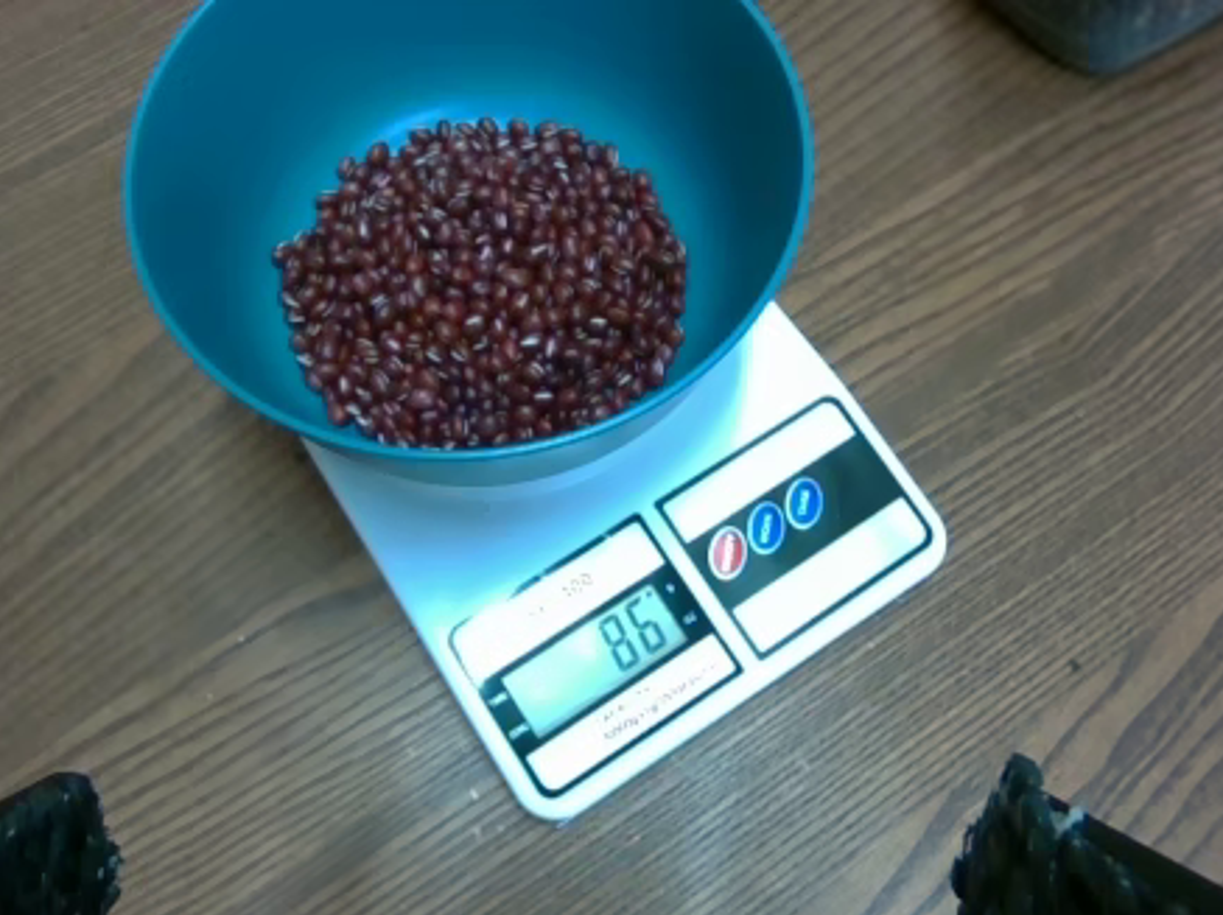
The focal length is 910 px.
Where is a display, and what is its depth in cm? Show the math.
Position in the image: (628, 639)
Edges: (518, 710), (670, 610)
Size in pixels = √((670 − 518)² + (710 − 610)²) = 182 px
Real size ≈ 5.3 cm
Distance from the camera = focal length × real size / size in pixels = 910 × 5.3 / 182 = 26.5 cm
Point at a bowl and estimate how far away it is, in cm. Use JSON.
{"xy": [292, 82], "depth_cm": 26.5}
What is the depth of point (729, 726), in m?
0.273
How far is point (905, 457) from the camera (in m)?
0.301
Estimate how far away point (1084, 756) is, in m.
0.269
